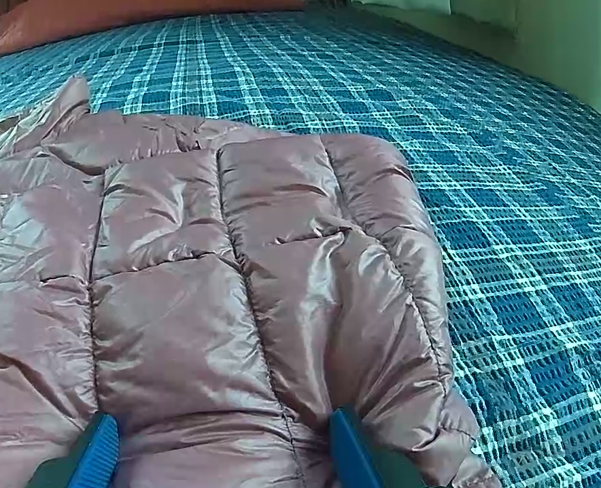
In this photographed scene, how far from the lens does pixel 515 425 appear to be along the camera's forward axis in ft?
0.390

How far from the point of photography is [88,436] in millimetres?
84

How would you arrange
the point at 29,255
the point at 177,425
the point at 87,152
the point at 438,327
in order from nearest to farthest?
the point at 177,425 < the point at 438,327 < the point at 29,255 < the point at 87,152

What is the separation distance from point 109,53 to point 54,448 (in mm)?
644

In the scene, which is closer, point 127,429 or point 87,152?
point 127,429

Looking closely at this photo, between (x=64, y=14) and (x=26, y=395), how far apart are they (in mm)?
1195

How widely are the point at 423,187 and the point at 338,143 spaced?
6.6 centimetres

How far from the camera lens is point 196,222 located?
0.519 ft

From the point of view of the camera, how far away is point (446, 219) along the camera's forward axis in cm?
21.3

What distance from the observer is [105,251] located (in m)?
0.145

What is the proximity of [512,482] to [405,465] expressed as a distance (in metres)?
0.056

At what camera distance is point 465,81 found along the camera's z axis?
0.486 m

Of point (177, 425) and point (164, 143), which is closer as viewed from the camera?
point (177, 425)

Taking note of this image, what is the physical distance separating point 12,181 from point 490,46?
2.813ft

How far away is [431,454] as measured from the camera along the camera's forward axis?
9.2 centimetres

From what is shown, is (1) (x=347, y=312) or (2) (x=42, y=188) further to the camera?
(2) (x=42, y=188)

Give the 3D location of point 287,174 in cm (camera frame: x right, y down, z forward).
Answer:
(-0.5, -3.1, 18.2)

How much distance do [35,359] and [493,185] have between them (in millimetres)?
265

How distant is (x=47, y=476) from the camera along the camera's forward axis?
6.6cm

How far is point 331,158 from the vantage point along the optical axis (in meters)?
0.195

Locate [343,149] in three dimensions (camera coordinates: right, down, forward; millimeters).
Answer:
(22, -46, 199)

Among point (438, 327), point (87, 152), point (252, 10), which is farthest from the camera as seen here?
point (252, 10)

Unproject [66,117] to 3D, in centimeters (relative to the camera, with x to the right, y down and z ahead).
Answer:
(-15.9, -9.7, 25.4)
